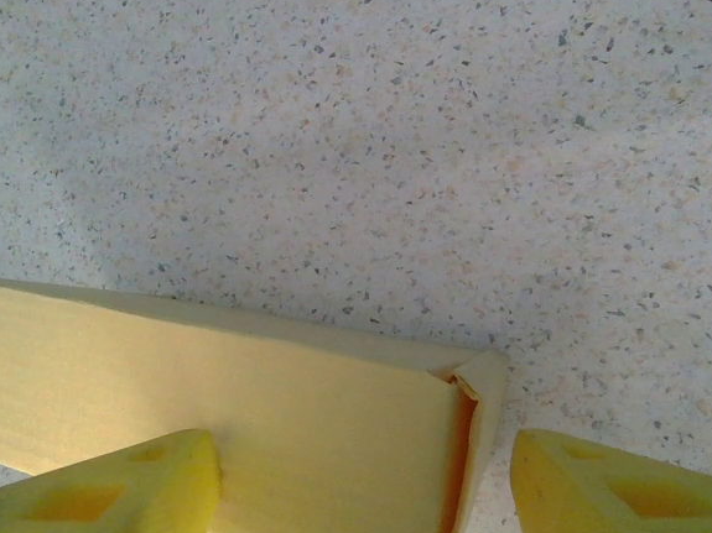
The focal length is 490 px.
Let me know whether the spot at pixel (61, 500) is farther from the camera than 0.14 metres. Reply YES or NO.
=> NO
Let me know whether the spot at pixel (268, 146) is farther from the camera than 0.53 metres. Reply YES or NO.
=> NO
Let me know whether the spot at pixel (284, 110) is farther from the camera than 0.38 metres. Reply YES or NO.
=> NO
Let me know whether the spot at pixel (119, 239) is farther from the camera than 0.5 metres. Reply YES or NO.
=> NO
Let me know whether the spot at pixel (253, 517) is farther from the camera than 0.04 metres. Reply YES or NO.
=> YES
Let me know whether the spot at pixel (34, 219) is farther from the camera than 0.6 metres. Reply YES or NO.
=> NO
